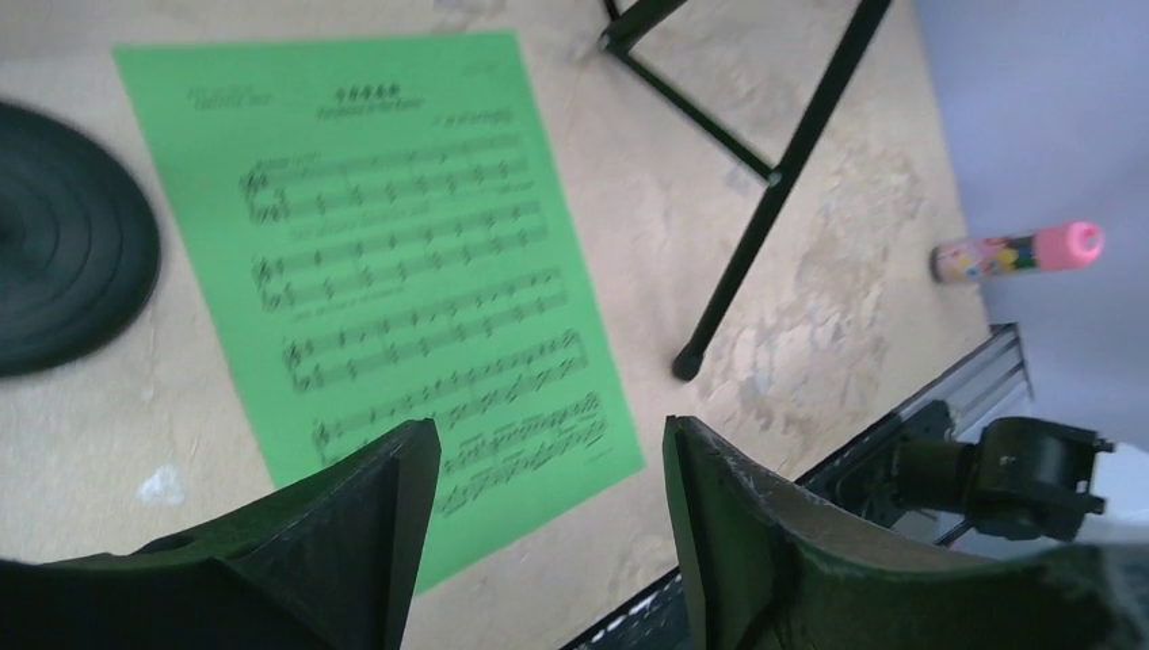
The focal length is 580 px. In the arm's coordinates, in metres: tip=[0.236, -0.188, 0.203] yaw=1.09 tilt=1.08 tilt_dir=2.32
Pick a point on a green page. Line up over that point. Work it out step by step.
Green page: at (352, 155)
Spot straight below the gripper: (379, 422)
Gap right in the picture ≈ -0.023 m
Gap up in the picture ≈ 0.141 m
Picture right, in the arm's axes = (cos(yaw), sin(yaw)) = (cos(1.09), sin(1.09)) = (0.462, 0.887)
Picture up, in the arm's axes = (-sin(yaw), cos(yaw)) = (-0.887, 0.462)
Move = gap right · picture right + gap up · picture up = -0.023 · (0.462, 0.887) + 0.141 · (-0.887, 0.462) = (-0.136, 0.045) m
Target = tip + move = (0.236, -0.188) + (-0.136, 0.045) = (0.100, -0.143) m
Distance to move = √((-0.136)² + 0.045²) = 0.143 m
Lined up to begin with (within 0.02 m)? 0.143 ≥ 0.02, so no
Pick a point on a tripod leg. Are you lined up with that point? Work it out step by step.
Tripod leg: at (703, 335)
Spot straight below the gripper: (379, 422)
Gap right in the picture ≈ 0.194 m
Gap up in the picture ≈ 0.057 m
Picture right, in the arm's axes = (cos(yaw), sin(yaw)) = (cos(1.09), sin(1.09)) = (0.462, 0.887)
Picture up, in the arm's axes = (-sin(yaw), cos(yaw)) = (-0.887, 0.462)
Move = gap right · picture right + gap up · picture up = 0.194 · (0.462, 0.887) + 0.057 · (-0.887, 0.462) = (0.039, 0.198) m
Target = tip + move = (0.236, -0.188) + (0.039, 0.198) = (0.275, 0.010) m
Distance to move = √(0.039² + 0.198²) = 0.202 m
Lined up (within 0.02 m)? 0.202 ≥ 0.02, so no
